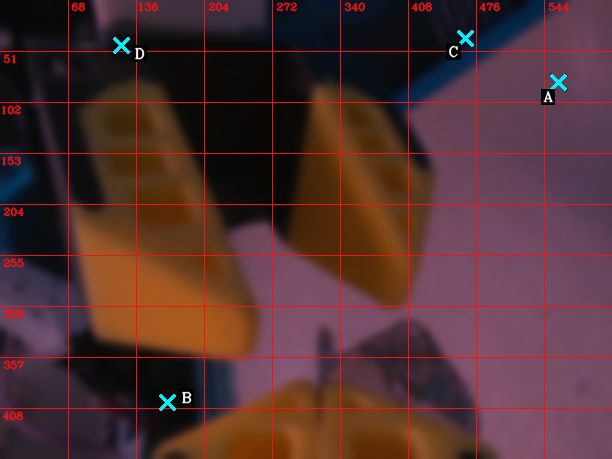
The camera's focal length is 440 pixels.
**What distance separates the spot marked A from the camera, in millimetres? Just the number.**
520

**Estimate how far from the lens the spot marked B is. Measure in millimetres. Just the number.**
483

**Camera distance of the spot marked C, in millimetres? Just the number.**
703

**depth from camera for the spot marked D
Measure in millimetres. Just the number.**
116

